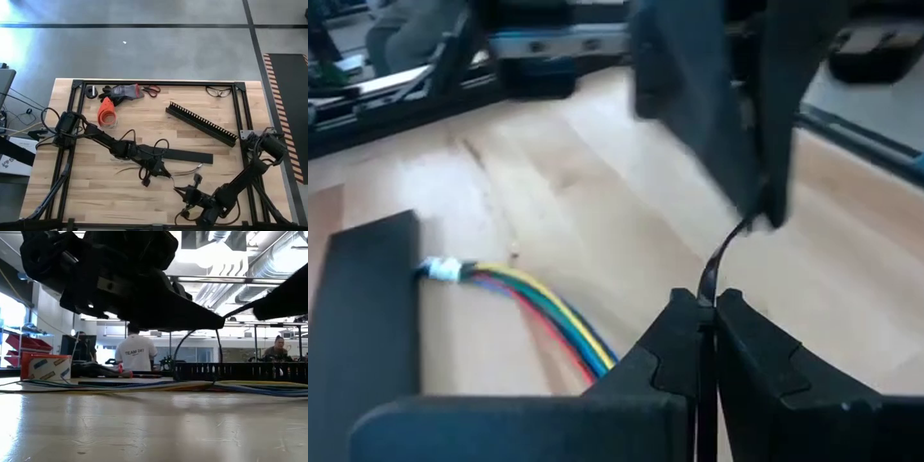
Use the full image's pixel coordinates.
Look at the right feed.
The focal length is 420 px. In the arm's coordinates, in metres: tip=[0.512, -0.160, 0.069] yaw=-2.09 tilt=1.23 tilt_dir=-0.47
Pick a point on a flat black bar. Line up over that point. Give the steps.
Flat black bar: pixel (362, 322)
Spot straight below the gripper: (718, 438)
Offset right in the image ≈ -0.170 m
Offset up in the image ≈ 0.057 m
Image right, in the arm's axes = (cos(yaw), sin(yaw)) = (cos(-2.09), sin(-2.09)) = (-0.496, -0.868)
Image up, in the arm's axes = (-sin(yaw), cos(yaw)) = (0.868, -0.496)
Move = offset right × image right + offset up × image up = -0.170 × (-0.496, -0.868) + 0.057 × (0.868, -0.496) = (0.134, 0.119) m
Goal = tip + move = (0.512, -0.160) + (0.134, 0.119) = (0.646, -0.041) m
Length of the move = √(0.134² + 0.119²) = 0.179 m
Lined up to begin with (within 0.02 m)? 0.179 ≥ 0.02, so no
